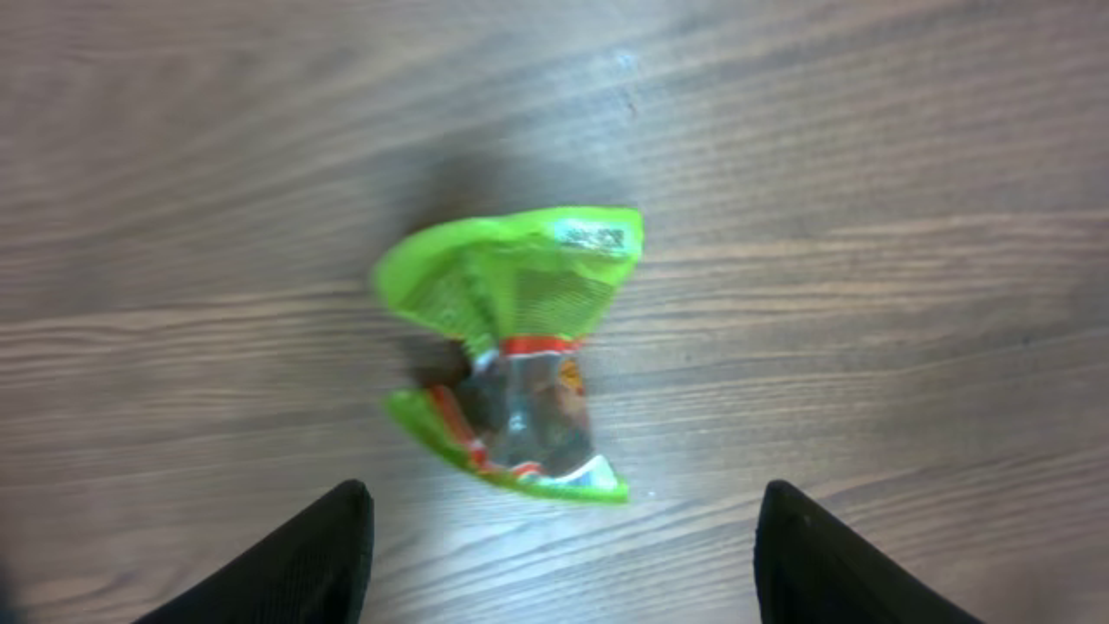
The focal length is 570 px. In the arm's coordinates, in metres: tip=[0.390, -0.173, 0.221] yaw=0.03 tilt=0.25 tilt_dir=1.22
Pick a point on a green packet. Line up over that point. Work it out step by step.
Green packet: at (506, 283)
Going straight down, the gripper lands at: (518, 298)
Gap right in the picture: about -0.006 m
Gap up in the picture: about 0.007 m
Picture right, in the arm's axes = (cos(yaw), sin(yaw)) = (cos(0.03), sin(0.03)) = (1.000, 0.030)
Picture up, in the arm's axes = (-sin(yaw), cos(yaw)) = (-0.030, 1.000)
Move = gap right * picture right + gap up * picture up = -0.006 * (1.000, 0.030) + 0.007 * (-0.030, 1.000) = (-0.006, 0.007) m
Goal = tip + move = (0.390, -0.173) + (-0.006, 0.007) = (0.384, -0.166) m
Distance to move = sqrt((-0.006)^2 + 0.007^2) = 0.009 m
Already lined up (within 0.02 m)? 0.009 < 0.02, so yes
